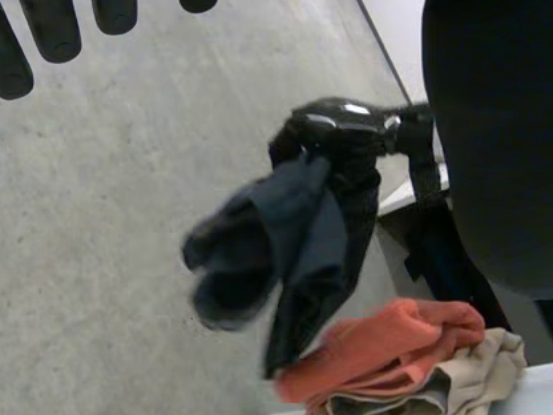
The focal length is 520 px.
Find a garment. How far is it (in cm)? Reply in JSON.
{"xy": [383, 354], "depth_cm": 55.3}
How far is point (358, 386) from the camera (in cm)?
58.3
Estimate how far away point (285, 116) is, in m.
1.509
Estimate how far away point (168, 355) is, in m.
0.863
